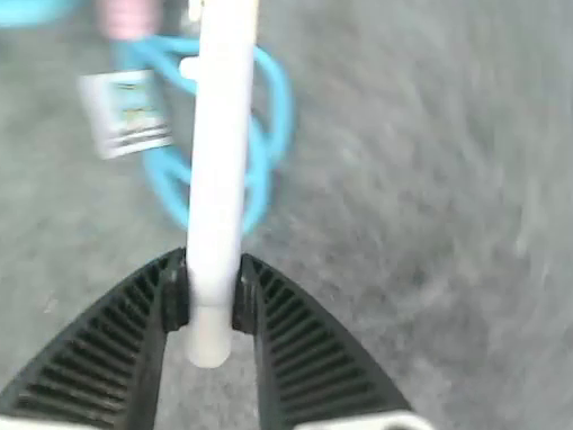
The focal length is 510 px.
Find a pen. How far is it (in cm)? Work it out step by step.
Position in the image: (225, 86)
Edge pixels: (194, 139), (246, 143)
Size in the image = sqrt((246 - 194)^2 + (143 - 139)^2) = 52 px
Real size: about 1.3 cm
Distance from the camera = focal length * real size / size in the image = 510 * 1.3 / 52 = 12.8 cm
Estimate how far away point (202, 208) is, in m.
0.124
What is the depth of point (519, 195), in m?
0.230
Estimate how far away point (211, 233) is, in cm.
12.4
